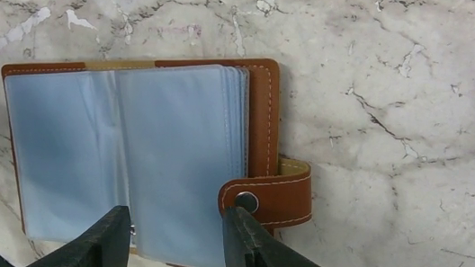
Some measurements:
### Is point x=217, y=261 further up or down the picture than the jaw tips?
down

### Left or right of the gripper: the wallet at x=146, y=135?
left

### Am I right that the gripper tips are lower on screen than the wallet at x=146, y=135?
yes

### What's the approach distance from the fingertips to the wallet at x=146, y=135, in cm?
4.5 centimeters

